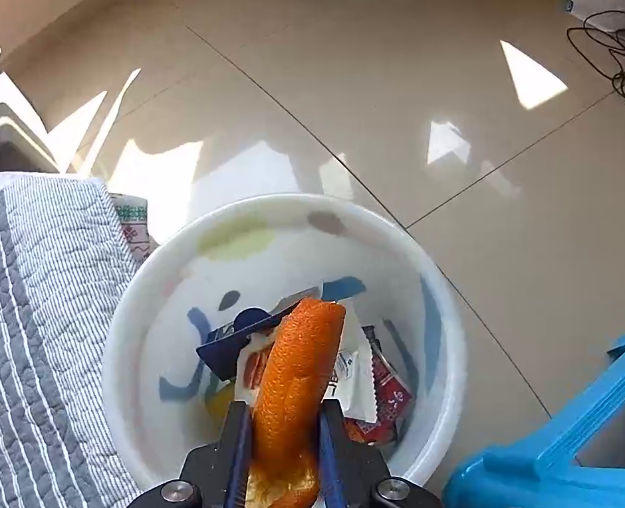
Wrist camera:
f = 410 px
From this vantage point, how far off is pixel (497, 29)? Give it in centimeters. Approx. 76.2 cm
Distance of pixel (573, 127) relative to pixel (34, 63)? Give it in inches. Approx. 62.8 in
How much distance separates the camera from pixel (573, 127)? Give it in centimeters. Approx. 61.2 cm
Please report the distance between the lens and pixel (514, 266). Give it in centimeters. Approx. 51.5 cm
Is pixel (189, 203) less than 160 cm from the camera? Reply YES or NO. YES
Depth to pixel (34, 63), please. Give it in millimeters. Approx. 1108 mm
